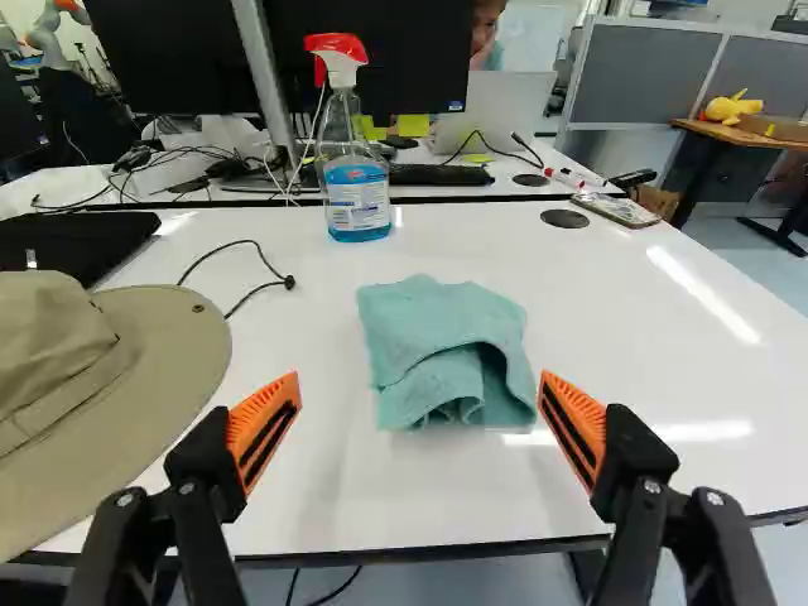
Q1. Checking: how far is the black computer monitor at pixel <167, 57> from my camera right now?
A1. 53.3 cm

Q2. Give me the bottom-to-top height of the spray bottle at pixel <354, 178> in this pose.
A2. 25.0 cm

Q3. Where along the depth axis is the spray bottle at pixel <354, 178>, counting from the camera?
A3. 45.1 cm

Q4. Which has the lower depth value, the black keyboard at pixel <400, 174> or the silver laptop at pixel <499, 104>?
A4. the black keyboard

